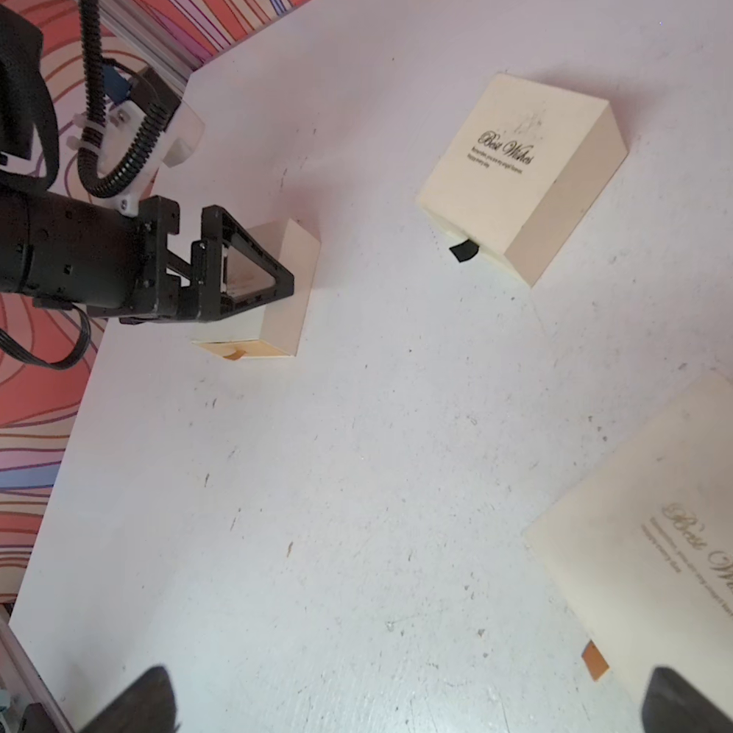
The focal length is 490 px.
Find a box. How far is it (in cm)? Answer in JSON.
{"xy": [536, 151], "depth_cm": 25.1}
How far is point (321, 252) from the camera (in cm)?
40.1
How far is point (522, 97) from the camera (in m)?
0.27
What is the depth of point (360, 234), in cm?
37.8
